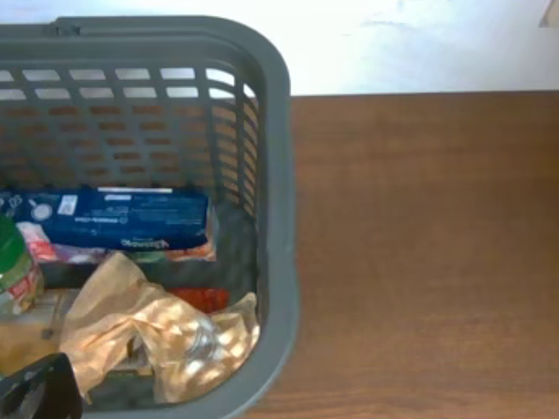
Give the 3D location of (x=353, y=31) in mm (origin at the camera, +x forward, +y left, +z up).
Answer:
(640, -93, 221)

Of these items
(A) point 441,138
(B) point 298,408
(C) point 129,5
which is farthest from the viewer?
(A) point 441,138

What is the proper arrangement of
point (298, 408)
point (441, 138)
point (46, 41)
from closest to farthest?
point (46, 41) < point (298, 408) < point (441, 138)

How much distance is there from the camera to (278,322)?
312 millimetres

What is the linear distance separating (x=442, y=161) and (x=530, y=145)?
0.436 ft

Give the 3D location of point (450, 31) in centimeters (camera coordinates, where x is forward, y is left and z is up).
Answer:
(64.0, -21.9, 22.7)

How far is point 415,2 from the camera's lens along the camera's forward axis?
0.600 metres

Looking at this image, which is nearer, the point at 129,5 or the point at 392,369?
the point at 392,369

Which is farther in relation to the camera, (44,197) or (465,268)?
(465,268)

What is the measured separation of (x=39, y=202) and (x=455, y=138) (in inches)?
19.89

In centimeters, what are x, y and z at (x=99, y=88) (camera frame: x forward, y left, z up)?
(47.2, 15.0, 10.4)

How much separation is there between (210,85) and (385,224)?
29.0cm

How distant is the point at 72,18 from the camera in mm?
430

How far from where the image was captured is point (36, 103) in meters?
0.489

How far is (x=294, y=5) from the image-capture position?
0.605 meters

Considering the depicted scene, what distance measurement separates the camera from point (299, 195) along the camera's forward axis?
26.31 inches

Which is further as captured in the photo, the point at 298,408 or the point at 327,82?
the point at 327,82

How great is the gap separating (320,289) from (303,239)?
0.067 meters

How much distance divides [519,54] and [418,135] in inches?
7.01

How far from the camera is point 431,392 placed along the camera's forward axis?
0.553 metres

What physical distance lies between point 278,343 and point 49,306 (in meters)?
0.337

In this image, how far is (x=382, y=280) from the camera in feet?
2.008

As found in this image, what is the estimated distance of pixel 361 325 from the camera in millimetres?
589
